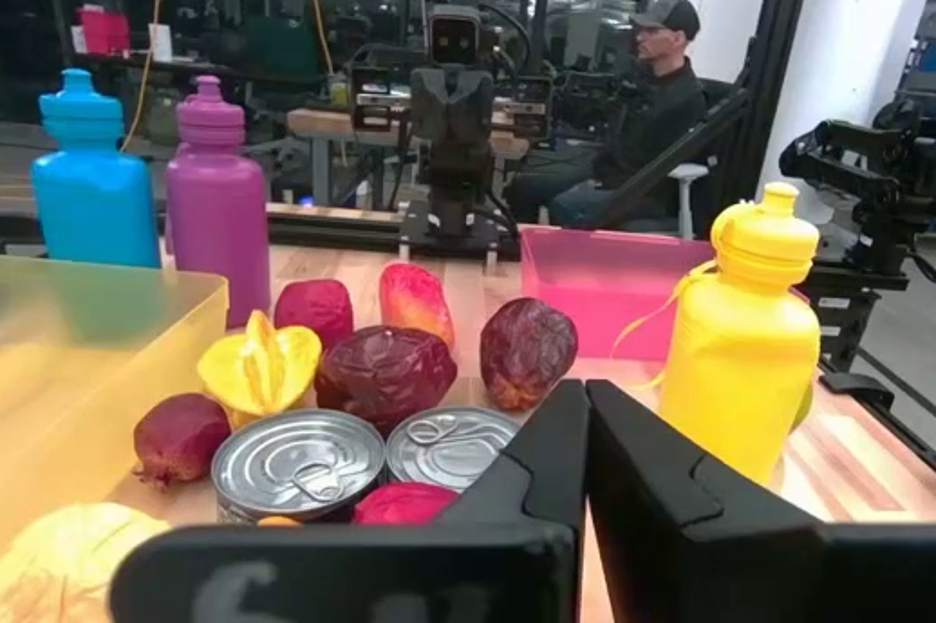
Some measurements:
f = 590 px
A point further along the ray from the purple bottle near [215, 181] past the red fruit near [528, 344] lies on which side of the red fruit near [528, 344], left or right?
right
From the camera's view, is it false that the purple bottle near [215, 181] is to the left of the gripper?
no
